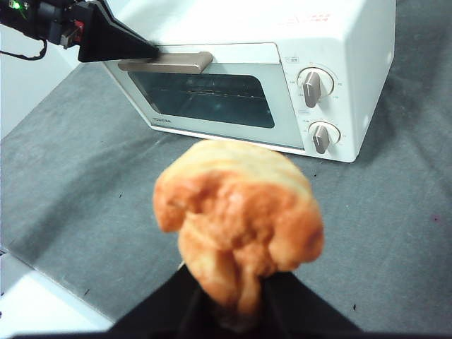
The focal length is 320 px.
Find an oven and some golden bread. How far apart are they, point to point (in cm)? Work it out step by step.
Oven: pixel (353, 70), depth ≈ 30.5 cm
Golden bread: pixel (236, 218), depth ≈ 7.9 cm
Gap in the image plane ≈ 15.6 cm
Depth gap = 30.5 - 7.9 = 22.6 cm
Straight-line distance = sqrt(gap in the image plane^2 + depth gap^2) = sqrt(15.6^2 + 22.6^2) = 27.5 cm
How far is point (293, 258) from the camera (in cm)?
8.3
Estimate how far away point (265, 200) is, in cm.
8.1
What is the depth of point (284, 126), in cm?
40.4
